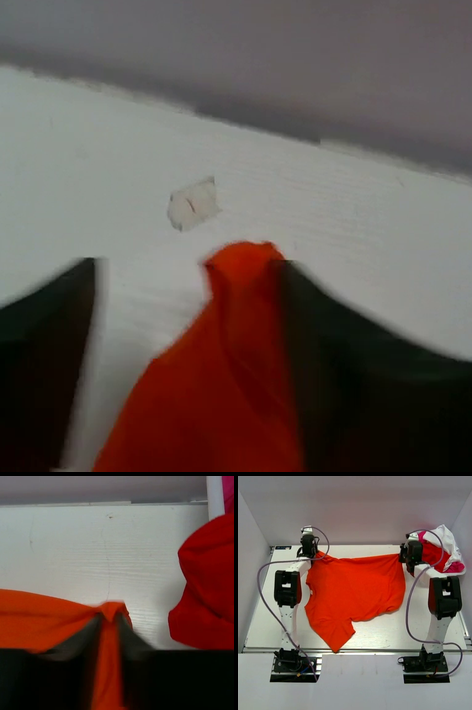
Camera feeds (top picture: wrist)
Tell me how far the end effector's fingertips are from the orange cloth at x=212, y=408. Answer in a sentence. The straight-line distance between the gripper tips and the orange cloth at x=212, y=408 is 7.2 cm.
